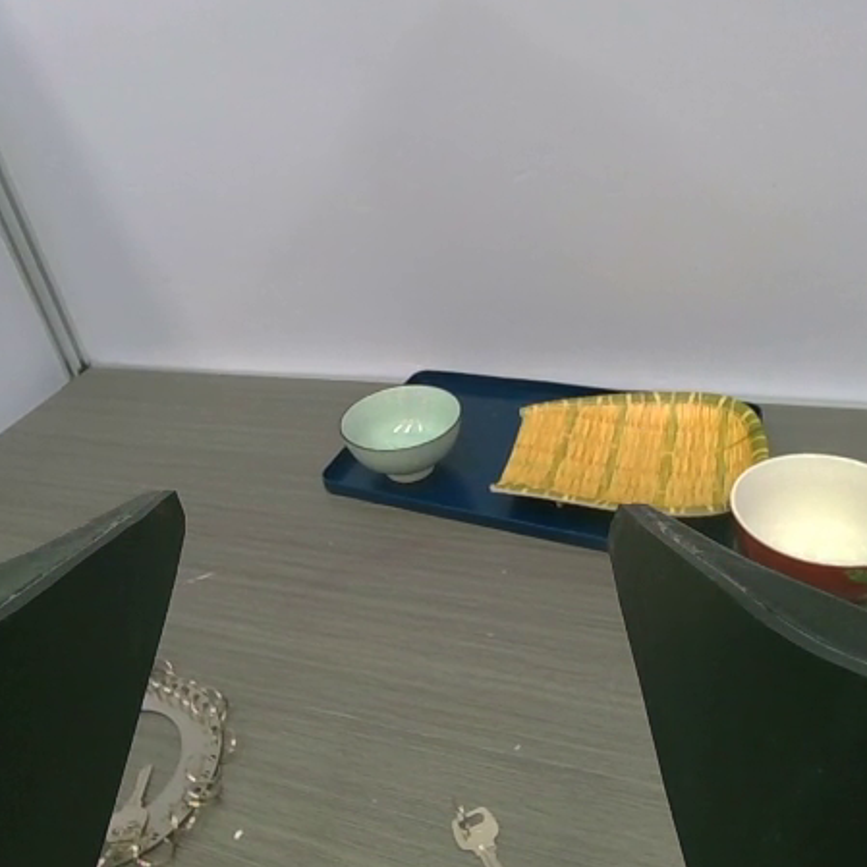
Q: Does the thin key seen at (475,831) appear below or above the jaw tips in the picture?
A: Below.
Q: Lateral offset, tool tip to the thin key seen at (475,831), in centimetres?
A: 4.2 to the right
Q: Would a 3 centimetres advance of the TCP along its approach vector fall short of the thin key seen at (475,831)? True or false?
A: False.
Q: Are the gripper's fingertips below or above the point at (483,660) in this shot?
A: Above.
